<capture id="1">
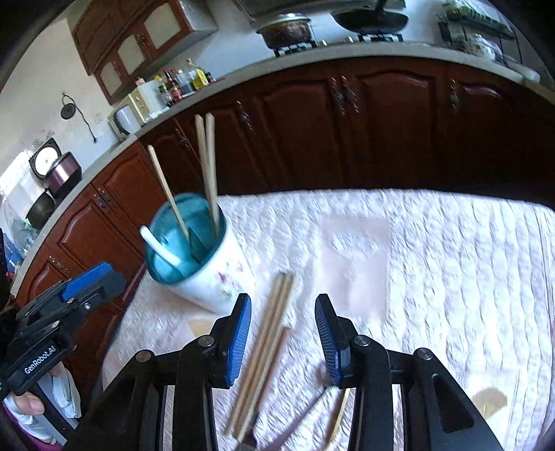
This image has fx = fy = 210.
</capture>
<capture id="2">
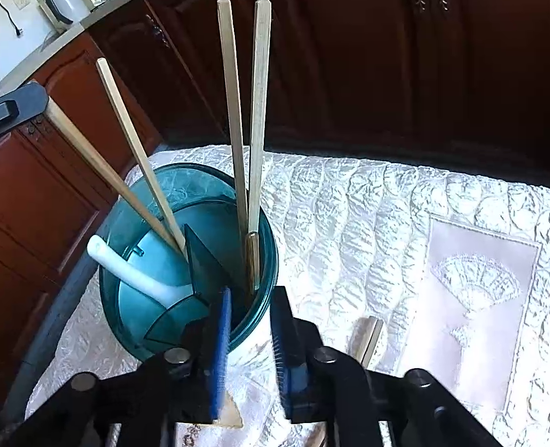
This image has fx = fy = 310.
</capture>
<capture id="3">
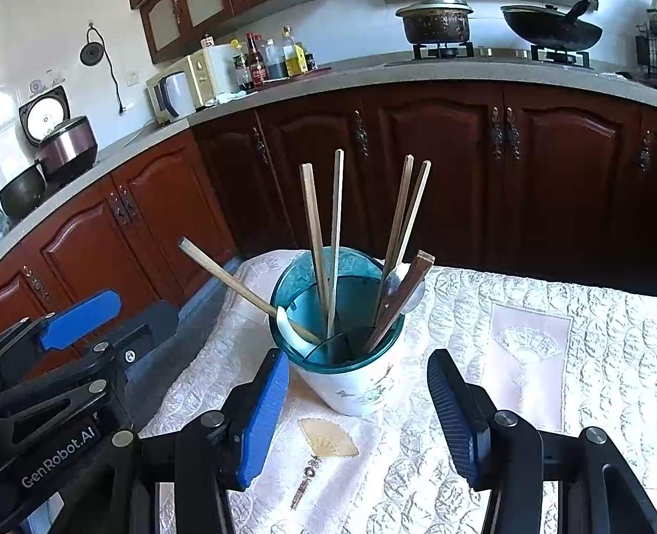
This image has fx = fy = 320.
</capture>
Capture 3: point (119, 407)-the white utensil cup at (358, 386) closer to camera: point (119, 407)
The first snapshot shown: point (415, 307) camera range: 21.0 centimetres
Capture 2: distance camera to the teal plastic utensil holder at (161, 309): 21.1 centimetres
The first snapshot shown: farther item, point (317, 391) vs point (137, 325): point (137, 325)
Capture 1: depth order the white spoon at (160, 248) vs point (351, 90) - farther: point (351, 90)
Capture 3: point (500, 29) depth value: 85.7 centimetres
